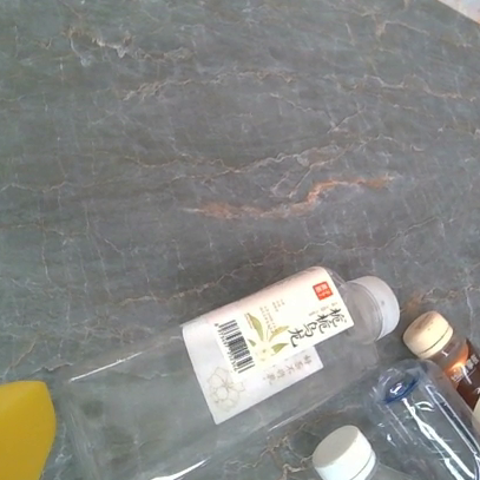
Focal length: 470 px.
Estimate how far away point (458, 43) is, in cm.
48.7
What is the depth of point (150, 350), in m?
0.216
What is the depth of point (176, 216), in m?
0.287
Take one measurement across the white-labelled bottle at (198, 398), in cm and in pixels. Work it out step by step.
Physical size ≈ 19.1 cm
Endpoints: (76, 450), (399, 314)
Size in pixels = √((399 - 76)² + (450 - 314)²) = 350 px
